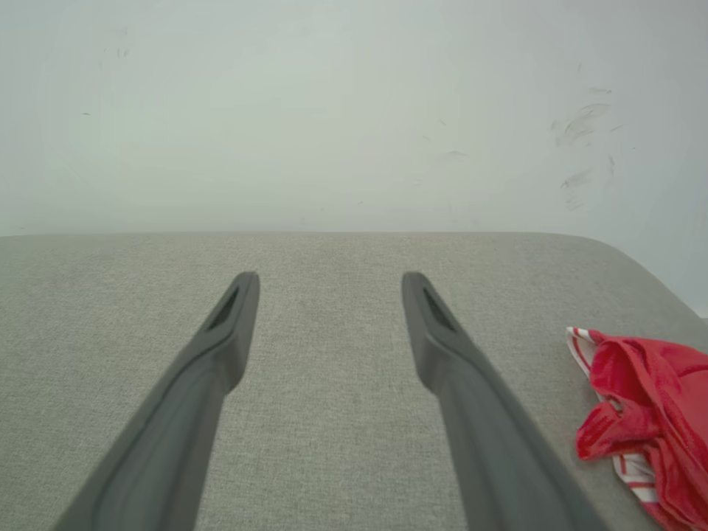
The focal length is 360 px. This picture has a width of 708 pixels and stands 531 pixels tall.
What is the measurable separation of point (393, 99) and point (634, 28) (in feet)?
1.167

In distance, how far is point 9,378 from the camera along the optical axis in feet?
0.929

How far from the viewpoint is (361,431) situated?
255mm

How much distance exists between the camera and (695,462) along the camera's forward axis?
20.3 cm

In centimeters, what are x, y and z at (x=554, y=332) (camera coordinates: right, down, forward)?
(18.3, 6.1, 34.1)

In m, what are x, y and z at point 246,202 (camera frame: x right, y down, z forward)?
(-0.208, -0.123, 0.681)

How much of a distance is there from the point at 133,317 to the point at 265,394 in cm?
17.8

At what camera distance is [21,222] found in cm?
72.5

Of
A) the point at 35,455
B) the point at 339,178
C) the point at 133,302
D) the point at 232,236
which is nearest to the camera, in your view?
the point at 35,455

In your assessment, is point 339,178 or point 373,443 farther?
point 339,178

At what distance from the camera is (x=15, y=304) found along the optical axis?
36.8 cm

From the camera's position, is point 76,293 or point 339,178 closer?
point 76,293

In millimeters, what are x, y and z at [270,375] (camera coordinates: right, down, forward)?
(-69, 89, 291)

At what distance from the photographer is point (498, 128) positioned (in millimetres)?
600

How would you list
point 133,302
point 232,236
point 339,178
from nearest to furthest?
point 133,302 → point 232,236 → point 339,178

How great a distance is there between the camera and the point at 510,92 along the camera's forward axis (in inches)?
22.53

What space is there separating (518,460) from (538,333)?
12.44 inches

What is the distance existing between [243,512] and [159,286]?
0.889ft

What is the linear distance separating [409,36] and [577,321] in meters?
0.456

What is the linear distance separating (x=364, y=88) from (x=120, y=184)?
50.1 cm

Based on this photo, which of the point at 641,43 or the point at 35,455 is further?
the point at 641,43

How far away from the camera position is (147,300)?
1.226 feet

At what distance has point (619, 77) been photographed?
557 mm
